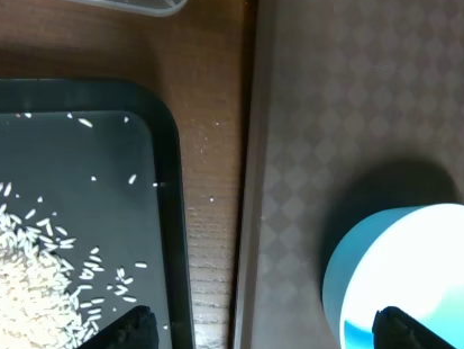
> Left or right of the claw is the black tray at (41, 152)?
left
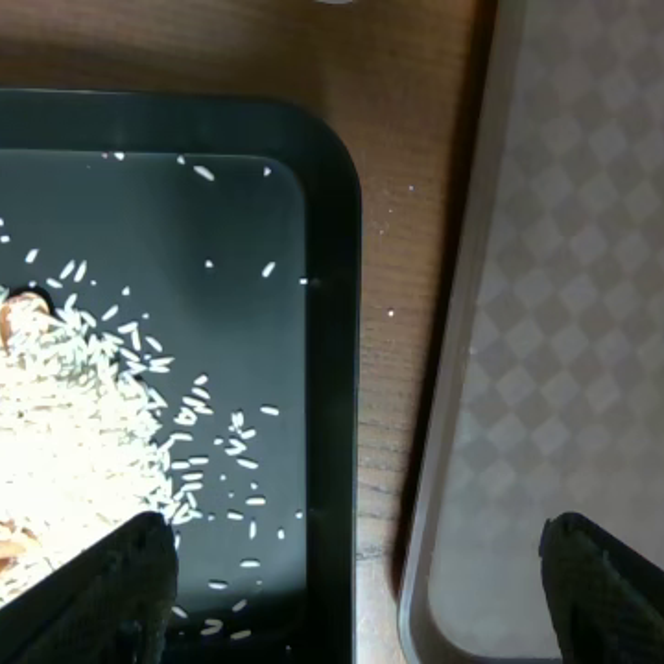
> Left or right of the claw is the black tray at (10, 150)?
left
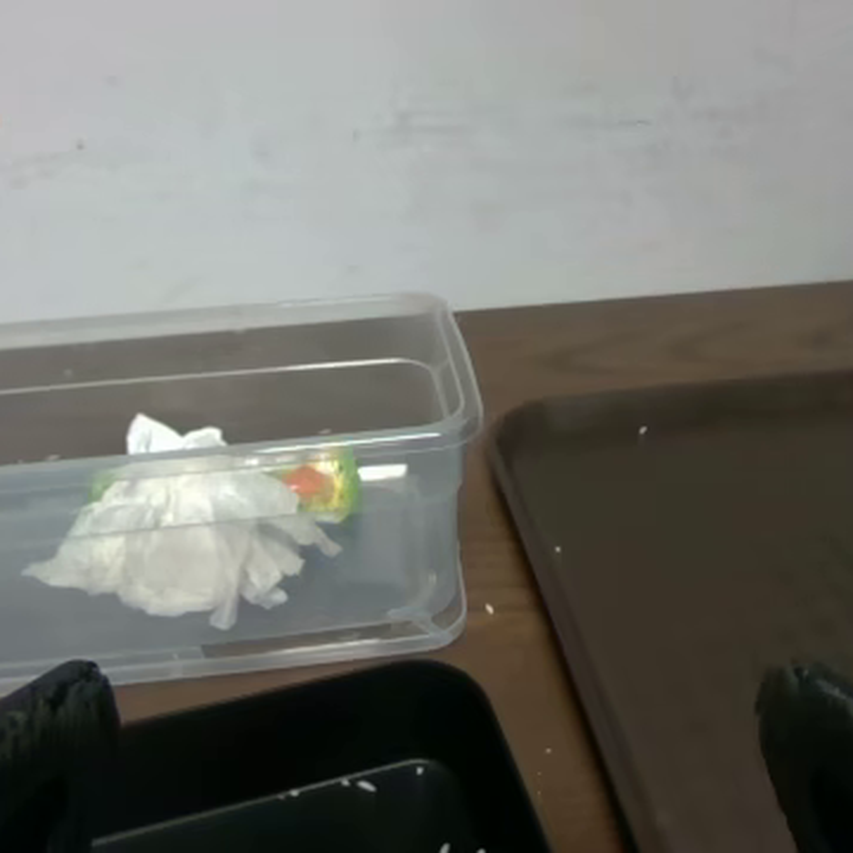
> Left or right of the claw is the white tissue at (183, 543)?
left
